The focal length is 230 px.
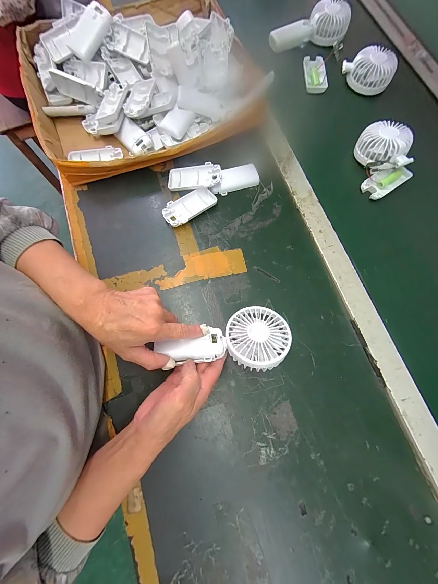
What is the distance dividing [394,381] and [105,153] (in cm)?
61.5

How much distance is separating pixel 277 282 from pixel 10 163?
180.4 cm

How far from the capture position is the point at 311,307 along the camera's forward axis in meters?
0.382

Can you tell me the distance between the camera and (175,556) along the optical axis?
0.286 m

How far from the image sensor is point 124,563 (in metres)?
0.811

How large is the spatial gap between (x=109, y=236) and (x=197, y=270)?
0.165 meters

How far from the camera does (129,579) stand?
2.630ft

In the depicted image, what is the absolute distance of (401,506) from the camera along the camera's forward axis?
307mm

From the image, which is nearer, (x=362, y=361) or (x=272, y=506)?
(x=272, y=506)

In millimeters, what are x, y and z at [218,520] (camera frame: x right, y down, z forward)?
(-1, 295, 300)

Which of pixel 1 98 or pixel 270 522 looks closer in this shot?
pixel 270 522

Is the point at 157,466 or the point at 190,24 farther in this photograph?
the point at 190,24

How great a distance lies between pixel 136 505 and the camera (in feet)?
0.979

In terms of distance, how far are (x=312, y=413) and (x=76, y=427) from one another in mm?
308

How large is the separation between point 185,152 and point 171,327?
1.103 ft

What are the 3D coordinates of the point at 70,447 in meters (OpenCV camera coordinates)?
(-0.156, 0.164, 0.244)

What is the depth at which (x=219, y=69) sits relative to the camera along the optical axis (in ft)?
1.463

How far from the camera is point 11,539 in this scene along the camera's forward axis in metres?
0.188

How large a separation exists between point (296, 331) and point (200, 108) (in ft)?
1.428

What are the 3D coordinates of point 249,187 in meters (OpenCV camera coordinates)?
(0.057, -0.195, 0.435)

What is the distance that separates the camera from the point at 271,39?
1.713 feet

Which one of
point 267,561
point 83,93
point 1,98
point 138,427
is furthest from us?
point 1,98

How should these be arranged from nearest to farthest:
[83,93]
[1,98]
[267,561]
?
[267,561]
[83,93]
[1,98]
